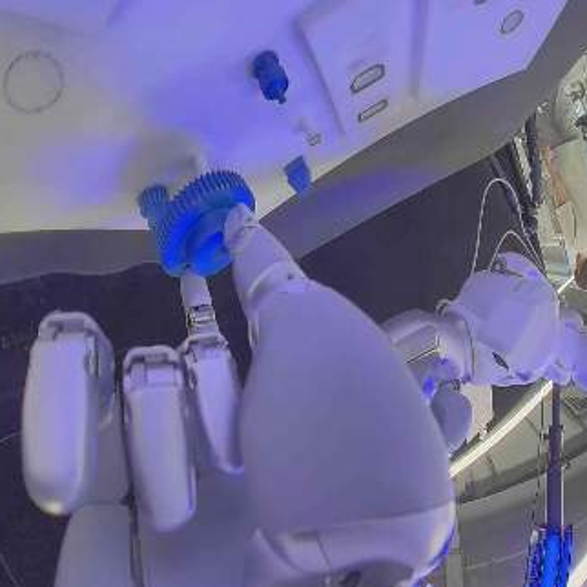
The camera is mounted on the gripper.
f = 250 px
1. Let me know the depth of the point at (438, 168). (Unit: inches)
approx. 16.7 in
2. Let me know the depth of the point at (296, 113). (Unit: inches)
approx. 6.0 in
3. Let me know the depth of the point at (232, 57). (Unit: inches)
approx. 3.6 in
